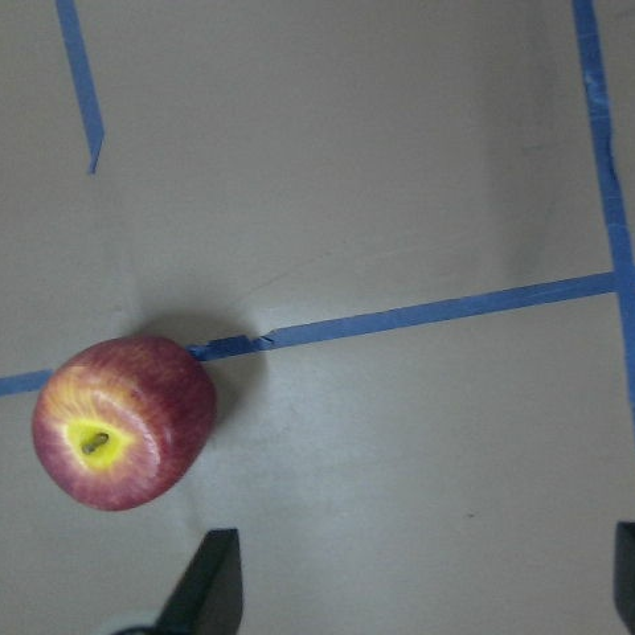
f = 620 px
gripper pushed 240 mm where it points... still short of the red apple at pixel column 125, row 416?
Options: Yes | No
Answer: No
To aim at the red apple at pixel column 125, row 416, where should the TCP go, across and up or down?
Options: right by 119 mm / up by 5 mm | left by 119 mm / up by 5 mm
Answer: left by 119 mm / up by 5 mm
